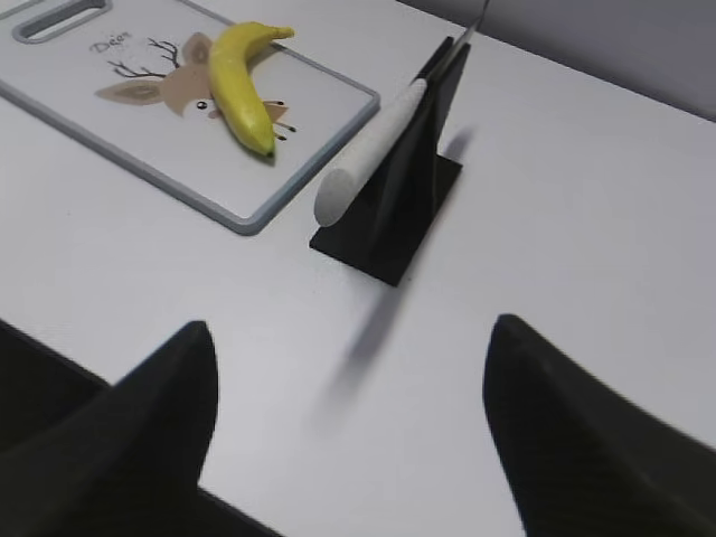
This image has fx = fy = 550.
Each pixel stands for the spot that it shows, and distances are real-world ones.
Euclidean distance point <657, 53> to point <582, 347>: 397 millimeters
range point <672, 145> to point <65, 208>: 580 millimeters
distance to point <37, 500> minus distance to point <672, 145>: -520 millimeters
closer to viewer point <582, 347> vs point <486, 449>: point <486, 449>
